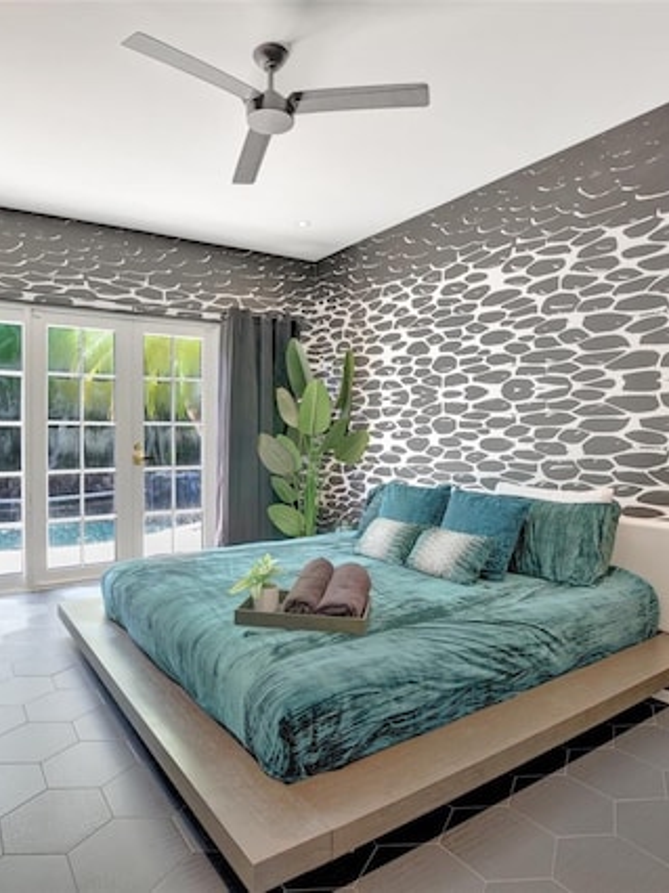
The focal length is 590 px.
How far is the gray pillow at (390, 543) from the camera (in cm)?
335.3
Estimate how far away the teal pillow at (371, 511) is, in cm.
389.8
